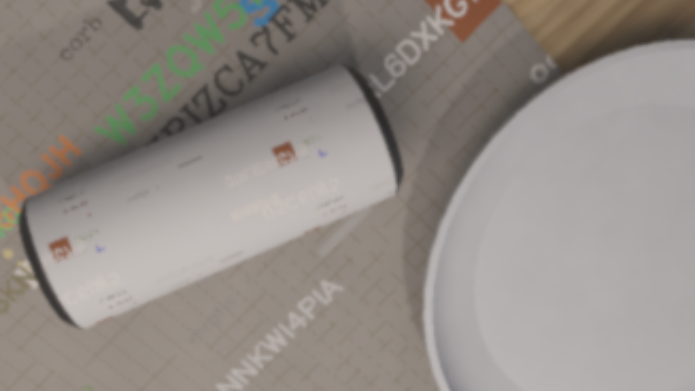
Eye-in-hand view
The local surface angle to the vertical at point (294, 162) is 72 deg.
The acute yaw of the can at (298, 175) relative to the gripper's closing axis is 22 deg.
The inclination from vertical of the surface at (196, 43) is 90 deg.
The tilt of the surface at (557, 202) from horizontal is 0 deg.
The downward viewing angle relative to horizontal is 66 deg.
